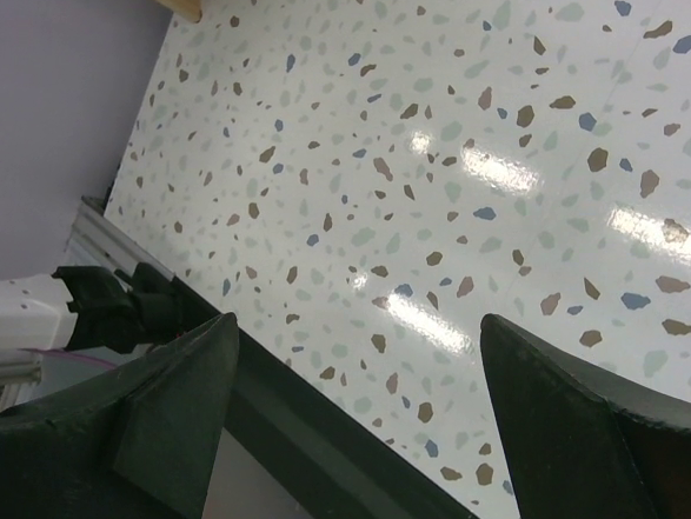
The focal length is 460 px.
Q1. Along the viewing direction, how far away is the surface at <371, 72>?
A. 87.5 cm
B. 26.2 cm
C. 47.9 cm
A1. C. 47.9 cm

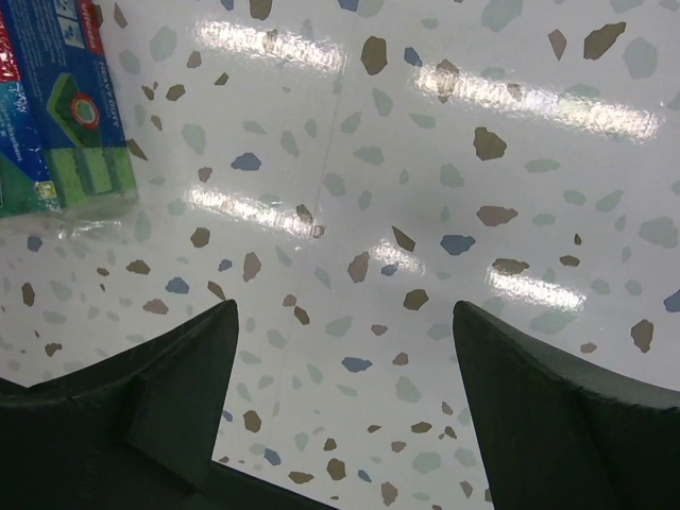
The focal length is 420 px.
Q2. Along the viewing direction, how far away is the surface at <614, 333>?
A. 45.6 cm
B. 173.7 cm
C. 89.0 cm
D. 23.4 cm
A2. D. 23.4 cm

